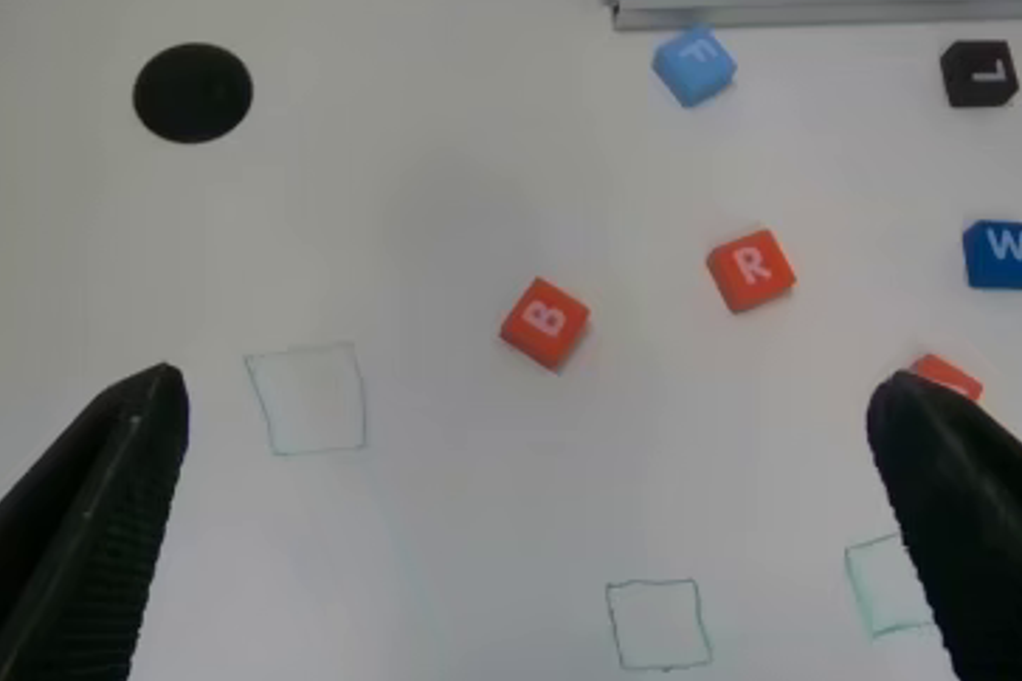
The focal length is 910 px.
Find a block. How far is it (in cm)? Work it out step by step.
Position in the image: (544, 322)
Endpoints: (527, 352), (566, 293)
Size in pixels = √((566 - 527)² + (352 - 293)²) = 71 px
True size ≈ 3.3 cm
Distance = focal length · true size / size in pixels = 910 · 3.3 / 71 = 42.3 cm
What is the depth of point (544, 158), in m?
0.456
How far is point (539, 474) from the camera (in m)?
0.409
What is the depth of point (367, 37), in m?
0.471
